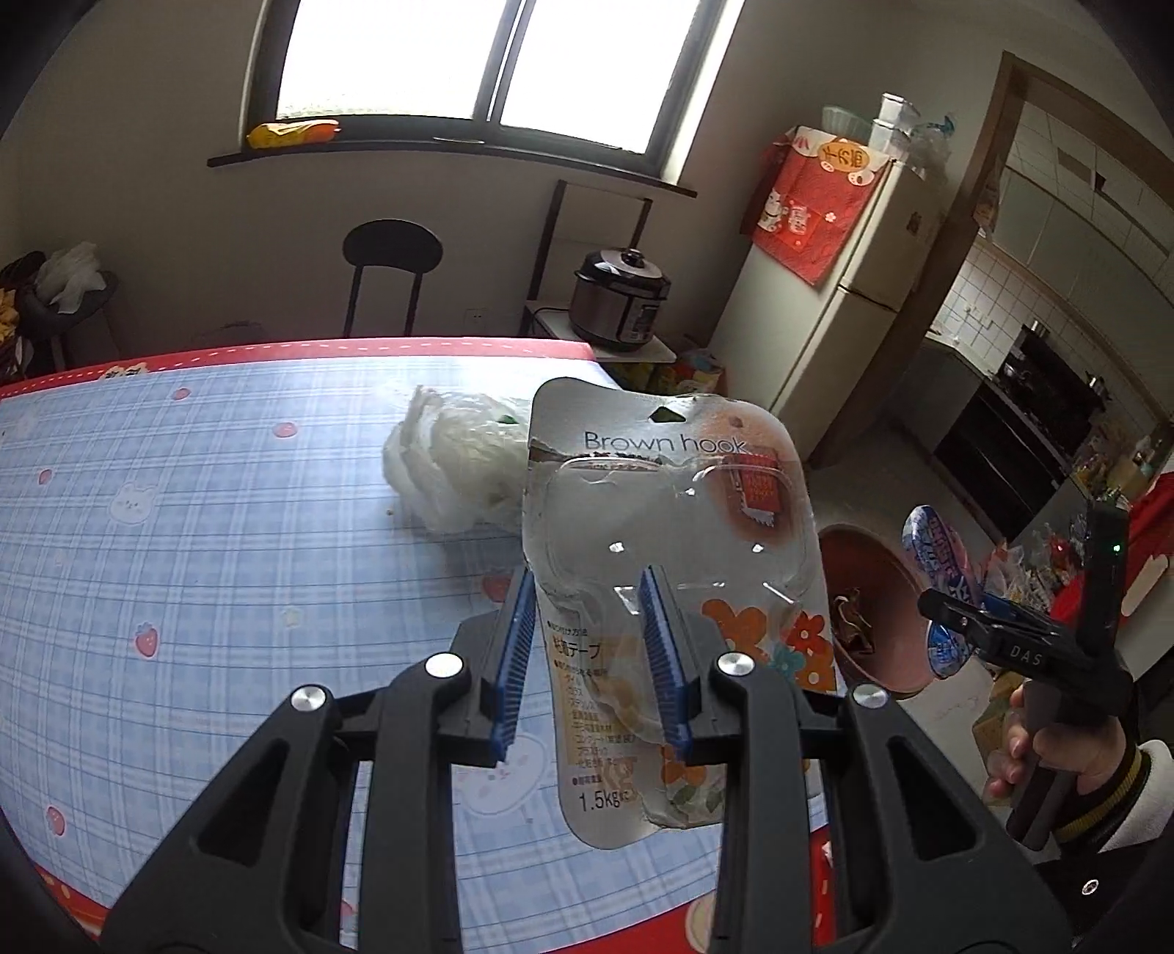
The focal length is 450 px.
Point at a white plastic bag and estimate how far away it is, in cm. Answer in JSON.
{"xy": [454, 459], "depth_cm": 32.6}
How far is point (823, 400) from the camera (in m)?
1.645
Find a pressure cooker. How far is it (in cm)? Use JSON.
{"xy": [621, 289], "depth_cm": 117.9}
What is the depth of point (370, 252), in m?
0.852
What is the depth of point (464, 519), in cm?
34.0
